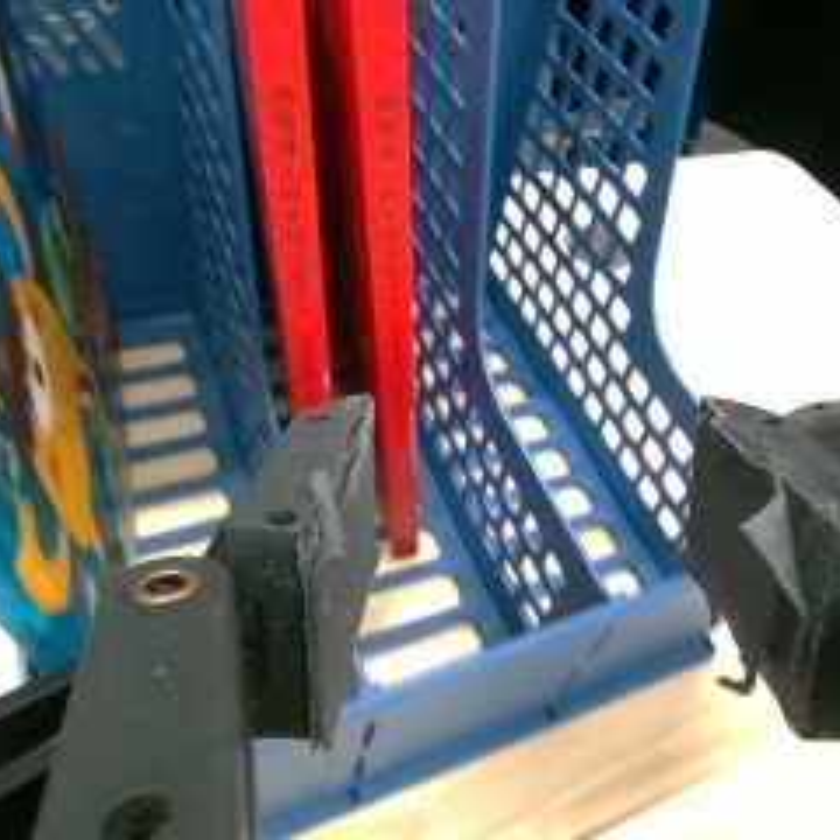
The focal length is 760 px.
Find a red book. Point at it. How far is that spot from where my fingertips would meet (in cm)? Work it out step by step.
Where the fingertips would meet: at (535, 470), depth ≈ 11.4 cm
Red book: at (278, 201), depth ≈ 16.9 cm
Forward = object depth - fingertip depth = 16.9 - 11.4 = 5.5 cm
Right of the fingertips ≈ -5.2 cm
Down from the fingertips ≈ -5.6 cm
Straight-line distance = √(forward² + right² + down²) = √(5.5² + (-5.2)² + (-5.6)²) = 9.4 cm
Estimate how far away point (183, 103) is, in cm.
29.7
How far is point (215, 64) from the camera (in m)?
0.22
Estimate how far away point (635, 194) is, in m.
0.32
